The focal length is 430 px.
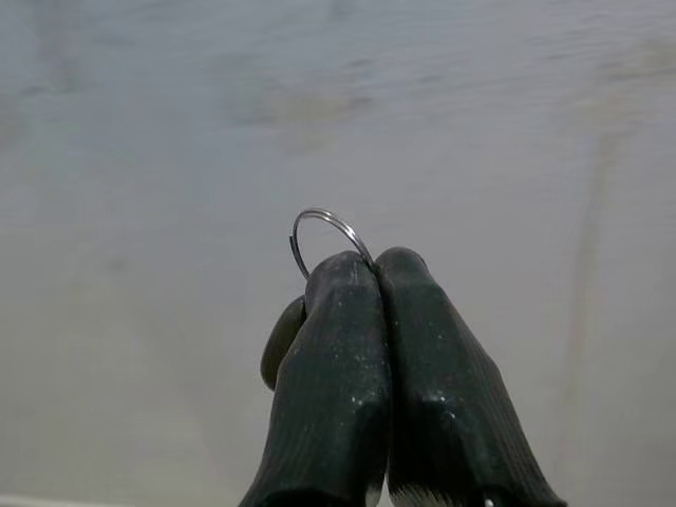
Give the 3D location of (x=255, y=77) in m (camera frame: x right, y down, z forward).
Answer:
(-0.064, -0.135, 0.328)

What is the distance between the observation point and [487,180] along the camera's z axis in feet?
1.110

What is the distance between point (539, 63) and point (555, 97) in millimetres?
27

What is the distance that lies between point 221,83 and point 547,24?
23.8 cm

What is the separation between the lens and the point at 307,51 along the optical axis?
0.312m

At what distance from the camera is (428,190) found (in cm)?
35.1

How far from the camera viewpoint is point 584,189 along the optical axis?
0.330 metres

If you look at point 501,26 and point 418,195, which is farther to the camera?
point 418,195

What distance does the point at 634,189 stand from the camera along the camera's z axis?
0.324 metres

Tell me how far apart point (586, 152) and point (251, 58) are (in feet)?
0.857

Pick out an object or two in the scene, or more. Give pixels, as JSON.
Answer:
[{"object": "key ring", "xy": [322, 233]}]

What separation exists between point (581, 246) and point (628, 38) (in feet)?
0.514

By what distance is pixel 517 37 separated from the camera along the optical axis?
0.936 feet

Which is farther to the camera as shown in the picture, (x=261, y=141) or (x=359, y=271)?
(x=261, y=141)

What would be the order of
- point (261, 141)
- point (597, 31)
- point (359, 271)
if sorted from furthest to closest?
point (261, 141) > point (597, 31) > point (359, 271)

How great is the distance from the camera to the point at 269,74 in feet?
1.068

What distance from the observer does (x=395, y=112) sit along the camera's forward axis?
32.4 centimetres

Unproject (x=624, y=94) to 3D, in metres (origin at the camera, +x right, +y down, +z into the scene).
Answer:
(0.199, -0.110, 0.293)
